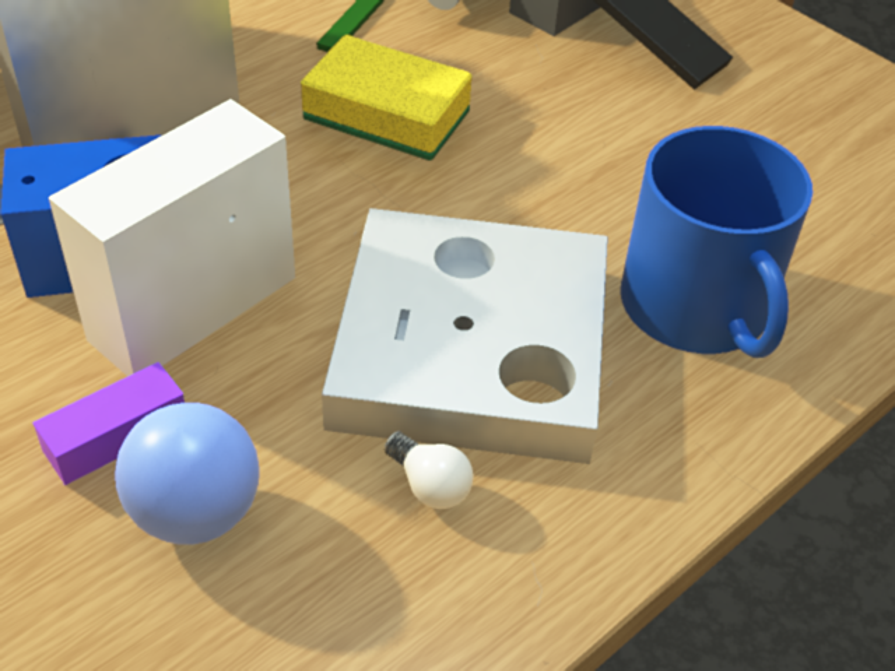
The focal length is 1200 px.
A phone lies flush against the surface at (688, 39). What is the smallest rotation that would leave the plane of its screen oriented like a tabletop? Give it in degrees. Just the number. 17
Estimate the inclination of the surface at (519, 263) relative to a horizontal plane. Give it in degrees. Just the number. 0
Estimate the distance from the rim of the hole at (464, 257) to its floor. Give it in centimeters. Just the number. 1.7
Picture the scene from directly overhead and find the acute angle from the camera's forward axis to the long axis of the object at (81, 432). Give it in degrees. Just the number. 50
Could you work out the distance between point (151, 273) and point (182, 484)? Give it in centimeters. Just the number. 12.7
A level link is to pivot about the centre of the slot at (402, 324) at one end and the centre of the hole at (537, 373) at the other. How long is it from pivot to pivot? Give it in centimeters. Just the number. 7.8
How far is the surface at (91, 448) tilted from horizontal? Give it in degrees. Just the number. 89
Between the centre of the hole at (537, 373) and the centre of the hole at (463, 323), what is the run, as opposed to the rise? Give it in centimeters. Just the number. 5.1
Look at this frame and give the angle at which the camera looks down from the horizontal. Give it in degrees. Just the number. 47
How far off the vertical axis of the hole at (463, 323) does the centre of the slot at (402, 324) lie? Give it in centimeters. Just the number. 3.3
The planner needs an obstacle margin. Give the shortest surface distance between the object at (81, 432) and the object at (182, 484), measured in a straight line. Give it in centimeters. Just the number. 2.0
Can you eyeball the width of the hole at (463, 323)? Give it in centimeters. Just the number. 1.1
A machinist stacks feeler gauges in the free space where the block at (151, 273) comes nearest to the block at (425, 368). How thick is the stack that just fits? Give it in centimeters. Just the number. 3.8
